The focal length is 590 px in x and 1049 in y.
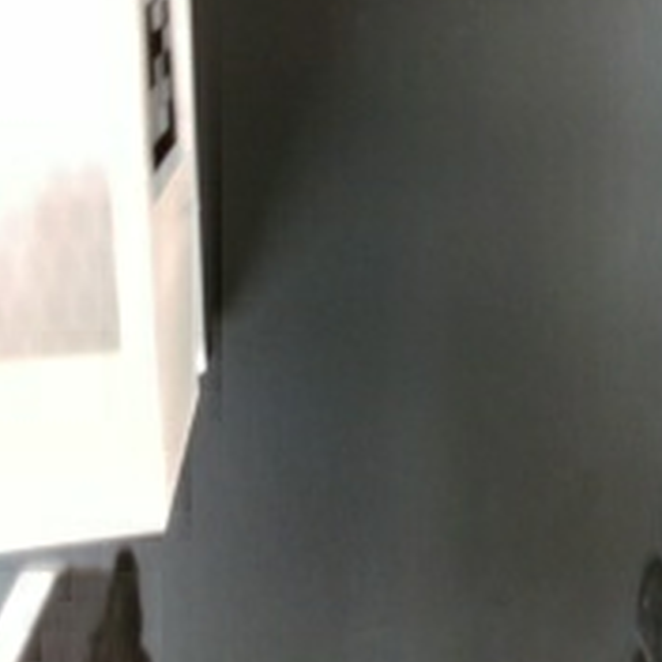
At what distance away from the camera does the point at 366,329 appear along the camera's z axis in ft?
0.464

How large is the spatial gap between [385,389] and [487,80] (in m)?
0.047

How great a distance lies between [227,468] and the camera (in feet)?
0.478

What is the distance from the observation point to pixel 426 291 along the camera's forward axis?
0.141 metres

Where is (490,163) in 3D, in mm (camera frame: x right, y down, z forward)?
(37, -22, 136)

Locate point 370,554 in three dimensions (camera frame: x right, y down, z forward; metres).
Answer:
(0.010, 0.032, 0.152)

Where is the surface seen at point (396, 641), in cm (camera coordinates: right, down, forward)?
(1.7, 4.6, 15.7)

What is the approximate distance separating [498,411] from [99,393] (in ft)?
0.305

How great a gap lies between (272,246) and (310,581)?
1.97 inches

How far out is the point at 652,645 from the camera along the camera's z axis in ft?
0.270

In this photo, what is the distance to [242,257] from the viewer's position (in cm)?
13.6

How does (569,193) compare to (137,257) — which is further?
(569,193)

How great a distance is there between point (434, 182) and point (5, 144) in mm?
93

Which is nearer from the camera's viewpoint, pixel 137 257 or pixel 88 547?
pixel 137 257

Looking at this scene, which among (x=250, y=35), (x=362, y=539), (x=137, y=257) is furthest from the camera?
(x=362, y=539)

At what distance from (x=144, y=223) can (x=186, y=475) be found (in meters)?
0.064

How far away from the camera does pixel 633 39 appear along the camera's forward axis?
0.133 m

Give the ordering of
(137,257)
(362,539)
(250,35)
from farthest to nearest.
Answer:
(362,539), (250,35), (137,257)

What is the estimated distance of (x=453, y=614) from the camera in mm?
157

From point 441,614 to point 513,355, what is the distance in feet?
0.142

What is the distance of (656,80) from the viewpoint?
135 mm

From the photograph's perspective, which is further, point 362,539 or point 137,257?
point 362,539

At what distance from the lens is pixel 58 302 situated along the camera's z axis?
135mm
